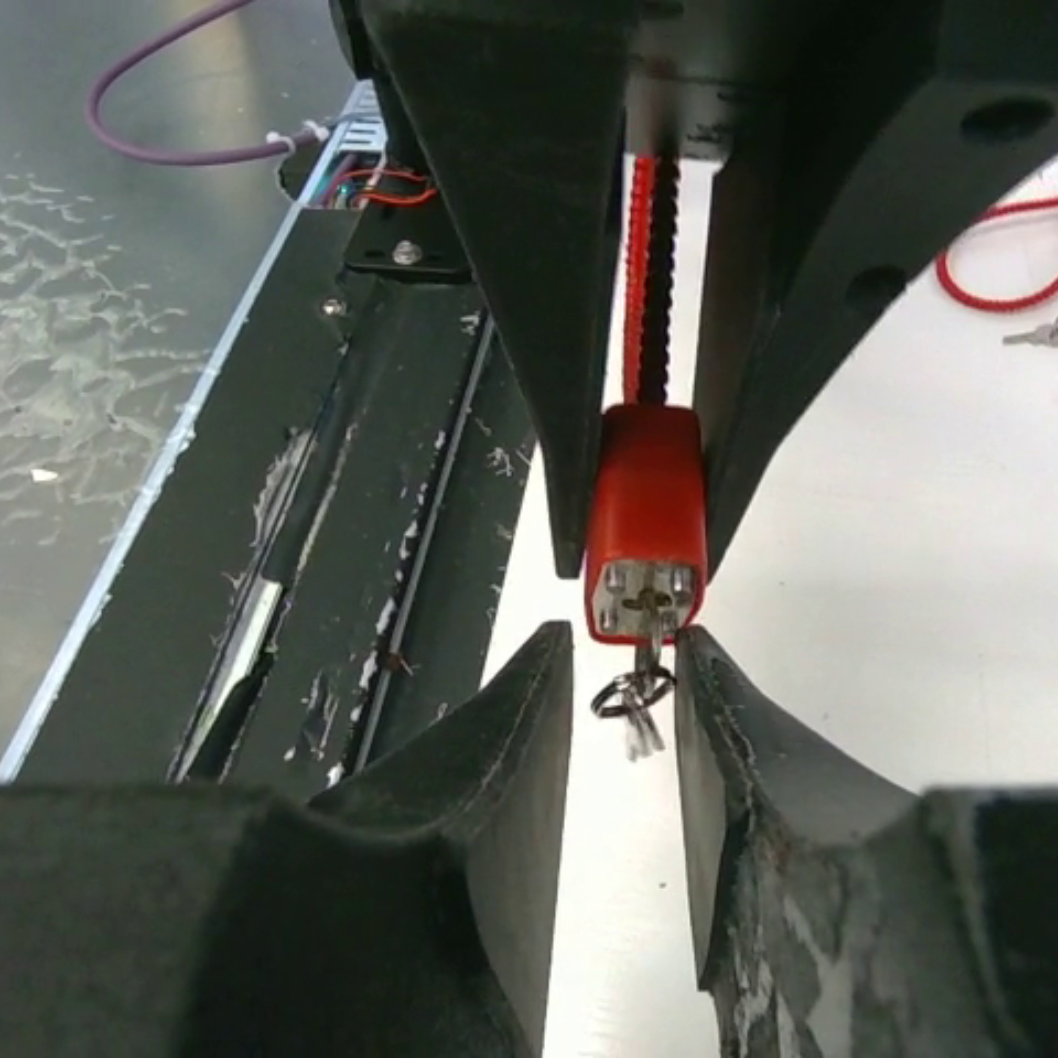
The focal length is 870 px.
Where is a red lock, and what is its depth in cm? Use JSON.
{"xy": [646, 549], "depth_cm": 13.2}
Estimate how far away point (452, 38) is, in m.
0.068
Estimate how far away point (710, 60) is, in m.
0.102
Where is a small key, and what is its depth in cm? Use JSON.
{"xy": [1048, 336], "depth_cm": 42.9}
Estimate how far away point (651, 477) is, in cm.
13.8
